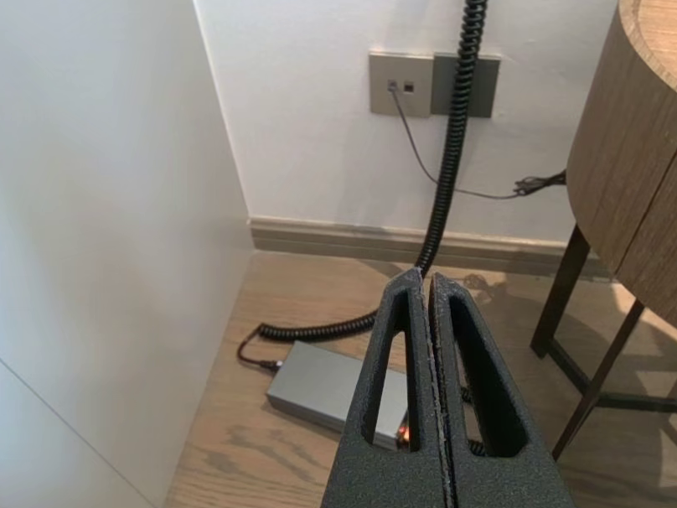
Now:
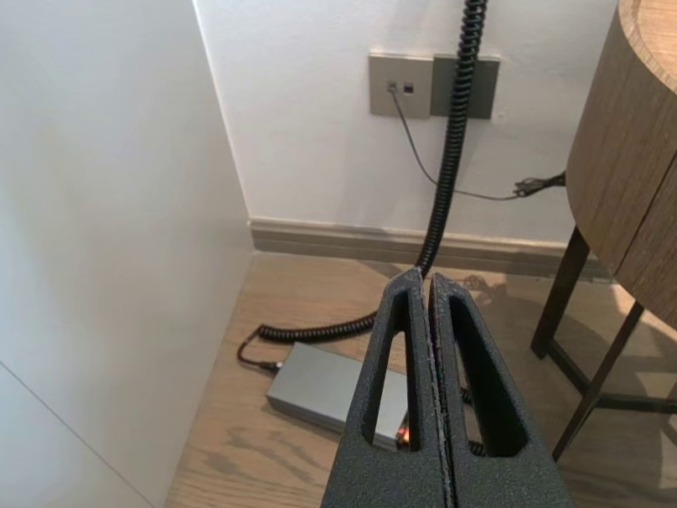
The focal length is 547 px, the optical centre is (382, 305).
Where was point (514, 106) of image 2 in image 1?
[514, 104]
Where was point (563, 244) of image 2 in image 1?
[563, 243]
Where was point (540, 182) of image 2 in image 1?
[541, 180]
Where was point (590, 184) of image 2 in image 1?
[590, 183]
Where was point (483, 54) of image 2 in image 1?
[483, 53]
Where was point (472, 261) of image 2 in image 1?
[472, 260]
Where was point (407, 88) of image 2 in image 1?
[407, 87]
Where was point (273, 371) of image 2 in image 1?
[273, 370]
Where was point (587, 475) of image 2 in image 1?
[587, 474]
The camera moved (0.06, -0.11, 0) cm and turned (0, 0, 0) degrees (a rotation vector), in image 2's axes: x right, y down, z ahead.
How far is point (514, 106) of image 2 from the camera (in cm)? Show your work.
Same point in image 1: (514, 104)
Lens distortion: small
Without the rotation = (514, 104) rotated by (0, 0, 0) degrees = (514, 104)
Shift in y = 104 − 106 = -2 px, too small to triangulate
Estimated depth ≈ 76.2 cm
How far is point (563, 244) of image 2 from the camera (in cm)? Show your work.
Same point in image 1: (563, 243)
Lens distortion: small
Without the rotation = (563, 243) rotated by (0, 0, 0) degrees = (563, 243)
Shift in y = 243 − 244 = -1 px, too small to triangulate
Estimated depth ≈ 96.3 cm
